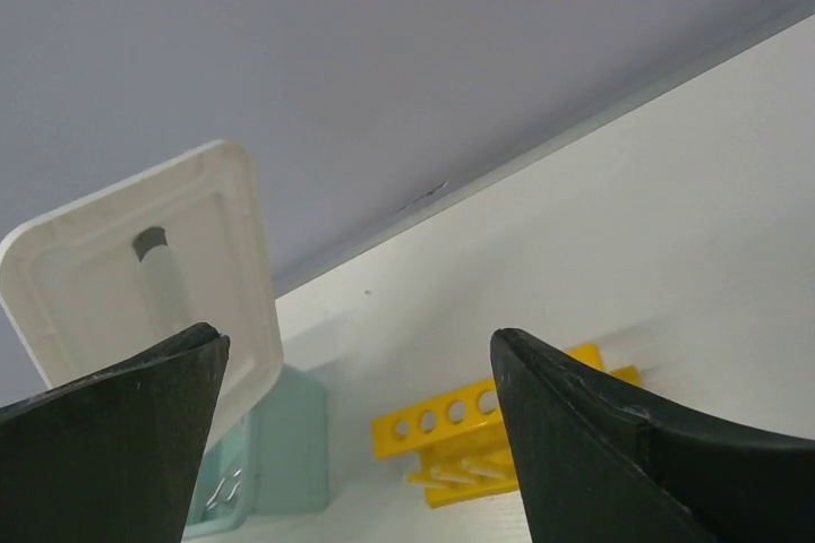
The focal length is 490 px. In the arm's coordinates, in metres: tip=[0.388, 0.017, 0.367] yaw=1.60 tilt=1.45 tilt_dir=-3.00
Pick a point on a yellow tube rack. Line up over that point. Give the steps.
Yellow tube rack: pixel (451, 429)
Going straight down, the gripper lands at: (678, 464)
Offset right in the picture ≈ -0.147 m
Offset up in the picture ≈ 0.034 m
Picture right, in the arm's axes = (cos(yaw), sin(yaw)) = (cos(1.60), sin(1.60)) = (-0.029, 1.000)
Picture up, in the arm's axes = (-sin(yaw), cos(yaw)) = (-1.000, -0.029)
Move = offset right × picture right + offset up × picture up = -0.147 × (-0.029, 1.000) + 0.034 × (-1.000, -0.029) = (-0.030, -0.148) m
New position = tip + move = (0.388, 0.017) + (-0.030, -0.148) = (0.358, -0.131) m
Distance to move = √((-0.030)² + (-0.148)²) = 0.151 m
Lined up before moving (within 0.02 m)? 0.151 ≥ 0.02, so no
